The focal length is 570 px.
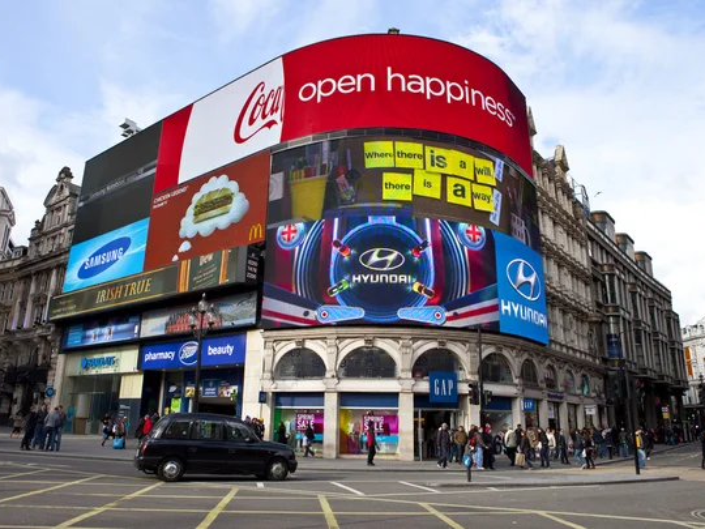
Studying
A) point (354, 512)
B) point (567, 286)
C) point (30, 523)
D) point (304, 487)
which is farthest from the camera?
point (567, 286)

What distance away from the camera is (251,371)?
3171cm

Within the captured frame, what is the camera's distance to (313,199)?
31964mm

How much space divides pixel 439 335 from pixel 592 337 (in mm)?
23506

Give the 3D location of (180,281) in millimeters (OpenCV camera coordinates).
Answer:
(-10668, 1052, 35657)

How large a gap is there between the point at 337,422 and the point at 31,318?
38.7 m

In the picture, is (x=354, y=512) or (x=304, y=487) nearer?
(x=354, y=512)

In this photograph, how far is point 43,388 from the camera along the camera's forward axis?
4852 centimetres

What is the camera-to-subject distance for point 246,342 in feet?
107

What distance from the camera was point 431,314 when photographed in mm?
29408

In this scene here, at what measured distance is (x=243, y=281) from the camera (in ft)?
105

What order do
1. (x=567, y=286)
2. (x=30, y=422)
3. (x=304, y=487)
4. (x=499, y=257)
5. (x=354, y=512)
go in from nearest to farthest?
(x=354, y=512) → (x=304, y=487) → (x=30, y=422) → (x=499, y=257) → (x=567, y=286)

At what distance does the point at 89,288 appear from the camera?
1702 inches

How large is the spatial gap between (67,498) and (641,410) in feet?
178

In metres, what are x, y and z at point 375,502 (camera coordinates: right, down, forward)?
(0.49, 5.12, 12.31)

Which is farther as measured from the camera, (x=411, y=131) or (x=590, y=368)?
(x=590, y=368)

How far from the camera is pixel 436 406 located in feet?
95.6

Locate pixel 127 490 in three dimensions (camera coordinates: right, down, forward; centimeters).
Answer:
(-508, 509, 1295)

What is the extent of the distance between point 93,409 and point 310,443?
76.7 ft

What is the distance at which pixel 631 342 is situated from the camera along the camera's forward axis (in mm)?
52737

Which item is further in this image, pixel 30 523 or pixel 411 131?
pixel 411 131

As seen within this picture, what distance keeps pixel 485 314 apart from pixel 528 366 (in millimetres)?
5910

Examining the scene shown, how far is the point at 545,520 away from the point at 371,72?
28784mm
